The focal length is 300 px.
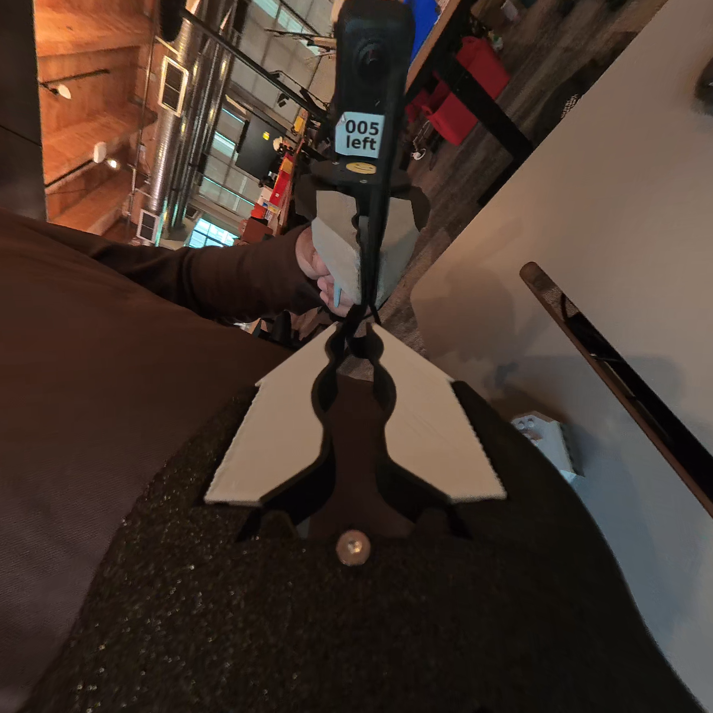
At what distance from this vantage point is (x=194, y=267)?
15.99 inches

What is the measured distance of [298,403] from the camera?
0.09 metres

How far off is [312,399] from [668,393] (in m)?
0.26

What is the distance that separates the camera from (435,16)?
105.8 cm

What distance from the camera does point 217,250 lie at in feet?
1.32

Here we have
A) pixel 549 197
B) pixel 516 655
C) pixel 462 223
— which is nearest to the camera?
pixel 516 655

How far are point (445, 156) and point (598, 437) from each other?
248.7 centimetres

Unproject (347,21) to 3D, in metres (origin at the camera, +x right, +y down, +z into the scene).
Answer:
(-0.005, -0.183, 0.163)

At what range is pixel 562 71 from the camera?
1460 mm

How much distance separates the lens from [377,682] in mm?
38

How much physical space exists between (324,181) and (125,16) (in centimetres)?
693.6

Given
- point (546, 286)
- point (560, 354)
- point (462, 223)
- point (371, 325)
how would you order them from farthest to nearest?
point (462, 223)
point (546, 286)
point (560, 354)
point (371, 325)

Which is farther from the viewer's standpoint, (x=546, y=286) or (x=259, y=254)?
(x=259, y=254)

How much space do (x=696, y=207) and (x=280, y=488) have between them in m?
0.36

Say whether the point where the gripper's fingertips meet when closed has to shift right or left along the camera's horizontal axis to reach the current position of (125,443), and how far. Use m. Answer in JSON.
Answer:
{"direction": "left", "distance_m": 0.155}

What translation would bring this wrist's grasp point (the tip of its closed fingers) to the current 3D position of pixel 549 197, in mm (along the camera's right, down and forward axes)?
(229, -175, 201)

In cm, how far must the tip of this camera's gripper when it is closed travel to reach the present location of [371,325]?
2.5

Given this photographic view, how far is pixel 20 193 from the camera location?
2246 millimetres

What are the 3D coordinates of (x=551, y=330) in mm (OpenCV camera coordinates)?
(195, -26, 298)

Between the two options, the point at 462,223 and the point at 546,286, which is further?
the point at 462,223

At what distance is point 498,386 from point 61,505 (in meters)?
0.37

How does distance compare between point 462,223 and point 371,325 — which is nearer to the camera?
point 371,325

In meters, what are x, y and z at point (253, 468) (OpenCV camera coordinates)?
(-0.024, 0.026, 0.069)

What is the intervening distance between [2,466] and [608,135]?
574 mm

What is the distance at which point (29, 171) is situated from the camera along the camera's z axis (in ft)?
7.05

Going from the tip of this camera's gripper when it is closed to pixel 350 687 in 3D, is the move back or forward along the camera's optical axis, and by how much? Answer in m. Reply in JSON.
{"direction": "back", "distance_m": 0.115}

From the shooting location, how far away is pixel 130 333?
0.26 meters
